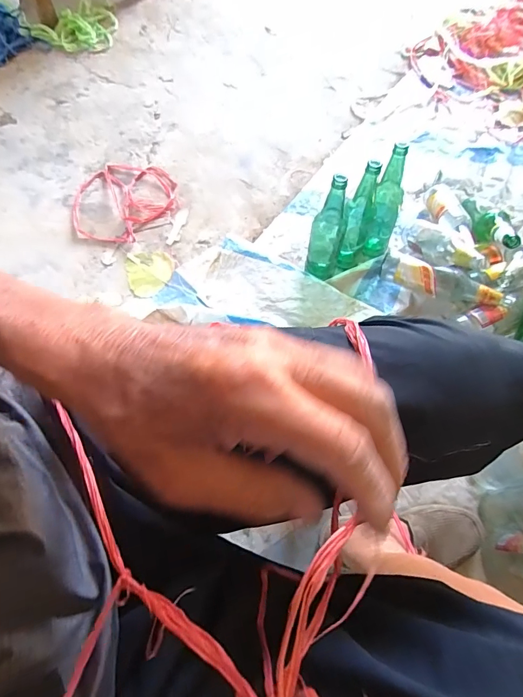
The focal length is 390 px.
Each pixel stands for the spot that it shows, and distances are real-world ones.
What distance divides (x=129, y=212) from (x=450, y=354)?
924 millimetres

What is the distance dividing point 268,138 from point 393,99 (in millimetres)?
450

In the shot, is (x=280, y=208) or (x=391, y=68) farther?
(x=391, y=68)

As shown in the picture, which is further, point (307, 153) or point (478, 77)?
point (478, 77)

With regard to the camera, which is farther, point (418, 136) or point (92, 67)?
point (92, 67)

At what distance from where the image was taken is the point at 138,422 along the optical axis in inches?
6.16

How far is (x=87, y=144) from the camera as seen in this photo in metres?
1.140

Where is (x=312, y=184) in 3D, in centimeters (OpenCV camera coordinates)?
(13.6, -43.8, 104.9)

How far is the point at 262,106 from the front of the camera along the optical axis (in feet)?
3.857

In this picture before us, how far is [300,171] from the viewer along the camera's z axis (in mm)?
1083

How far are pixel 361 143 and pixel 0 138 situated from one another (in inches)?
41.59

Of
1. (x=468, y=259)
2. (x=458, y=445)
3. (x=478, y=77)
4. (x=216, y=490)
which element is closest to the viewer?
(x=216, y=490)

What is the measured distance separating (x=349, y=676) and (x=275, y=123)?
121.5cm

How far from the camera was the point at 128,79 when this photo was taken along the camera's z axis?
50.26 inches

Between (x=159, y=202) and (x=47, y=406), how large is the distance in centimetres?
83.5

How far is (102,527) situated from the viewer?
0.217 m

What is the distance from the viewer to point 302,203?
3.316ft

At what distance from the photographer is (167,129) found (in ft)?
3.754

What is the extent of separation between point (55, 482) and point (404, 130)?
1292 millimetres

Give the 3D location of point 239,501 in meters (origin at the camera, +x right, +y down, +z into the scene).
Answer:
(-0.009, 0.064, 0.166)

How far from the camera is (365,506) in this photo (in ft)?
0.512

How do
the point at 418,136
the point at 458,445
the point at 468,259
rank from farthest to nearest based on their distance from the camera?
the point at 418,136
the point at 468,259
the point at 458,445

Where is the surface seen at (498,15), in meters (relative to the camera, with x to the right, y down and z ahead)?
(0.805, -1.131, 1.336)
